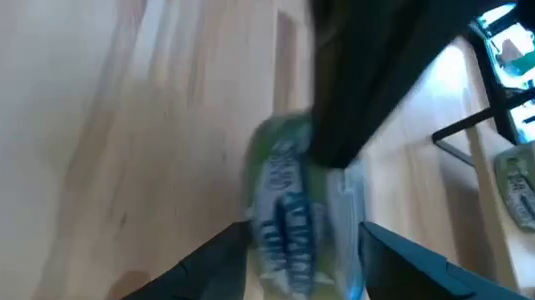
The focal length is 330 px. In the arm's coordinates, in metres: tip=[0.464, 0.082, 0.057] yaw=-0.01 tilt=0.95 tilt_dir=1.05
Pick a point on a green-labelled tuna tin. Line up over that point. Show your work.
Green-labelled tuna tin: at (302, 195)
Where the gripper would land: (308, 235)
Gap right in the picture: about -0.007 m
Gap up in the picture: about 0.010 m
Picture right, in the arm's axes = (cos(yaw), sin(yaw)) = (cos(-0.01), sin(-0.01)) = (1.000, -0.010)
Picture up, in the arm's axes = (-sin(yaw), cos(yaw)) = (0.010, 1.000)
Move = gap right * picture right + gap up * picture up = -0.007 * (1.000, -0.010) + 0.010 * (0.010, 1.000) = (-0.007, 0.010) m
Goal = tip + move = (0.464, 0.082) + (-0.007, 0.010) = (0.457, 0.092) m
Length of the move = sqrt((-0.007)^2 + 0.010^2) = 0.012 m
Lined up before moving (within 0.02 m)? 0.012 < 0.02, so yes
